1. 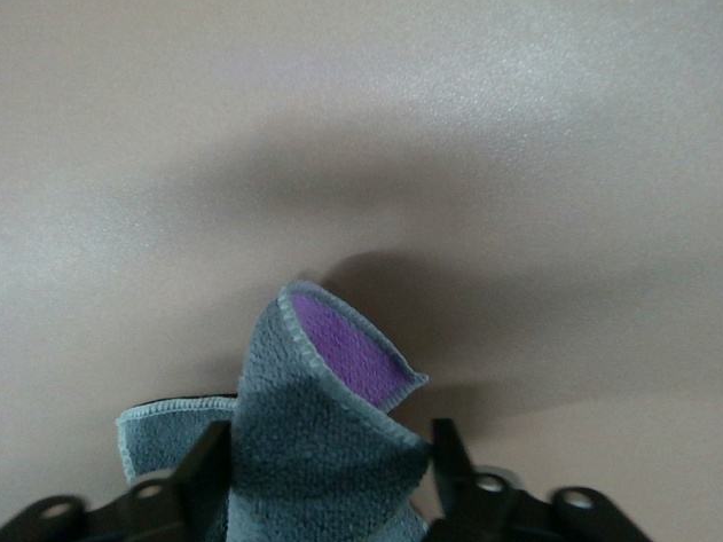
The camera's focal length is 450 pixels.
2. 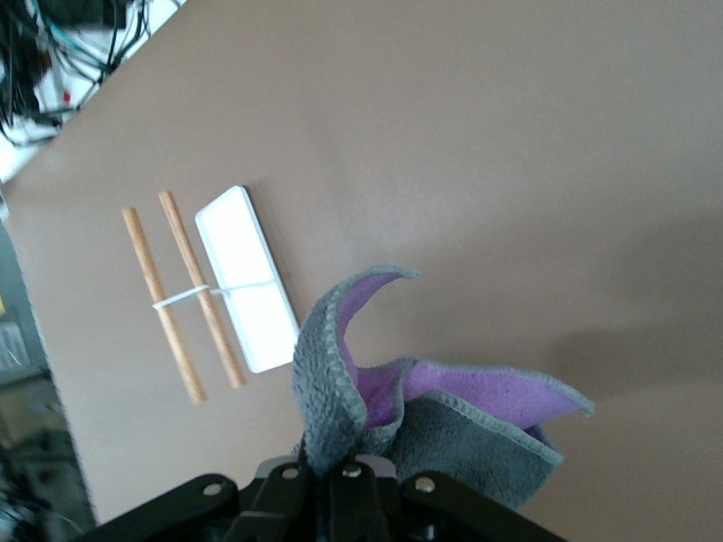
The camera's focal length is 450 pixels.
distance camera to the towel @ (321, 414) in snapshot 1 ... 13 centimeters.
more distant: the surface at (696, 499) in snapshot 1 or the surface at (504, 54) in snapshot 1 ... The surface at (696, 499) in snapshot 1.
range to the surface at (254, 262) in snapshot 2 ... 59 centimeters.
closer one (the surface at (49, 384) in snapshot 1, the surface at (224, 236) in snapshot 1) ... The surface at (224, 236) in snapshot 1.
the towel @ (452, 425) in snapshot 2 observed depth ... 18 centimeters.
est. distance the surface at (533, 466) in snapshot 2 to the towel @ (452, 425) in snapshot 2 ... 4 centimeters.
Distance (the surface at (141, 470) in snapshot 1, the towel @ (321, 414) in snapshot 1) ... 13 centimeters.
